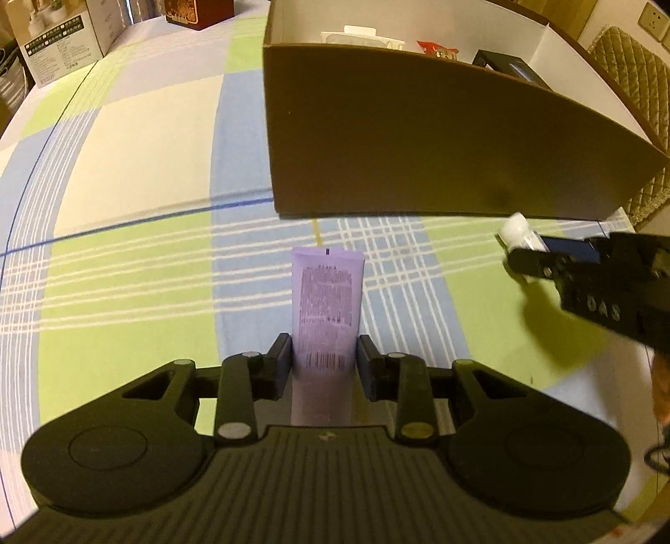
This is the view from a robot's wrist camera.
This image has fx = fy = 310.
Identify the one closer to the camera: pixel (507, 166) or pixel (162, 501).
=> pixel (162, 501)
Can you measure the flat lilac tube seen at (327, 309) to pixel (461, 345) in cm?
=> around 9.1 centimetres
Is the flat lilac tube seen at (327, 309) less than 8 centimetres away from where the picture was taken? Write 1 for yes and 0 for no.
=> 0
